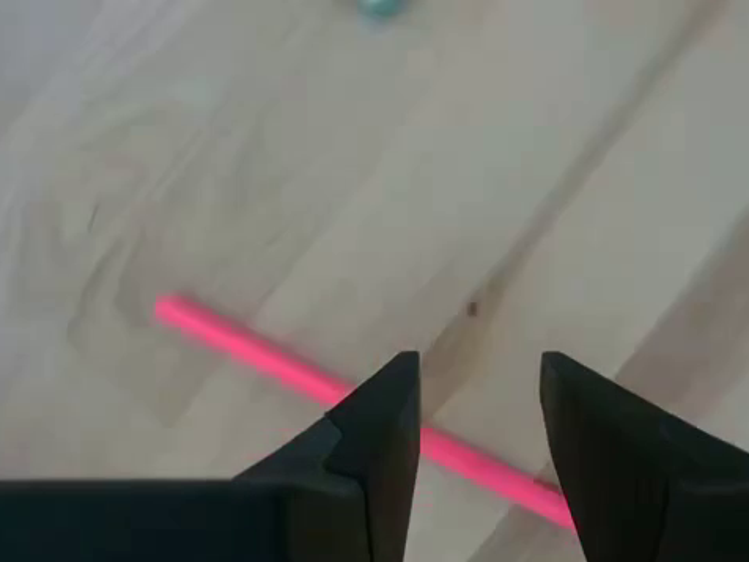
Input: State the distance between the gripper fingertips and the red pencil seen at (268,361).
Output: roughly 7.0cm
